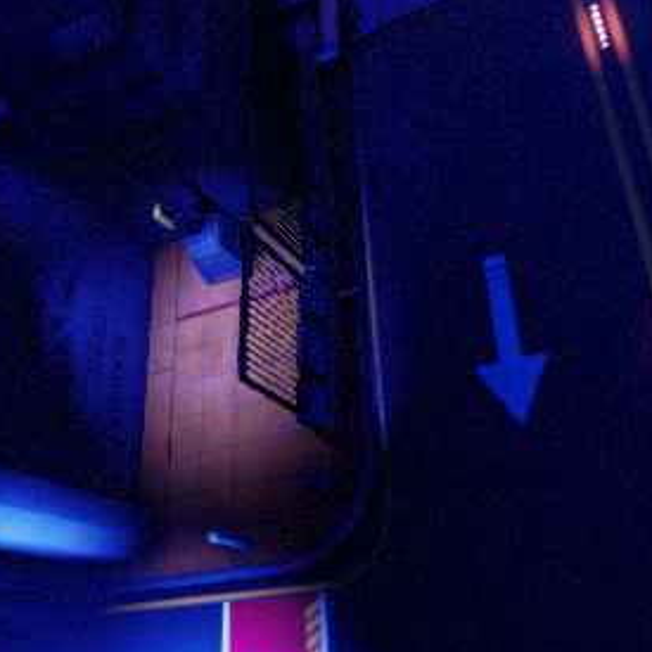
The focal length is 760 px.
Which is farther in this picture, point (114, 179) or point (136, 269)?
point (136, 269)

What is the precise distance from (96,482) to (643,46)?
39.3 ft

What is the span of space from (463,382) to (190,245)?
5.74 metres

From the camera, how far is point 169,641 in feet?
41.9

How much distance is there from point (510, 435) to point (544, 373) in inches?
41.9

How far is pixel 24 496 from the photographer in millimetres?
11163

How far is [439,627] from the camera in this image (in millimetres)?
10911

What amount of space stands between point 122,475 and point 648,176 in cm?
1023

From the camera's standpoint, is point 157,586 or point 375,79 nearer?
point 157,586

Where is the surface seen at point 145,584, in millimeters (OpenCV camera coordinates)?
(-3103, 4412, 13163)

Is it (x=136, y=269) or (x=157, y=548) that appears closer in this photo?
(x=157, y=548)

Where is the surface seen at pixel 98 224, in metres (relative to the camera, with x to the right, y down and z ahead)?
(-4.44, -2.01, 14.64)

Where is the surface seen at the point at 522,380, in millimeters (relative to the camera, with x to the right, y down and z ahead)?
(3000, 810, 11678)

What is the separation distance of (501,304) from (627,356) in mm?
2104

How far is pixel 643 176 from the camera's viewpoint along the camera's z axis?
39.4 feet

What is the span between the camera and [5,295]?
1211 centimetres

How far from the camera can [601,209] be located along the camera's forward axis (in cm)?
1213

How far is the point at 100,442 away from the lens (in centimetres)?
1335

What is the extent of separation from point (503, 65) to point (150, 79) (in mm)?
6578

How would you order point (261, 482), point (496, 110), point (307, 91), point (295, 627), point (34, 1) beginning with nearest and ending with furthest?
point (34, 1) < point (295, 627) < point (261, 482) < point (496, 110) < point (307, 91)

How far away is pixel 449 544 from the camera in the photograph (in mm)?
11273

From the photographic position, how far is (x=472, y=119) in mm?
13922

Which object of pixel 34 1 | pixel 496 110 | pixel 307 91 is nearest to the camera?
pixel 34 1
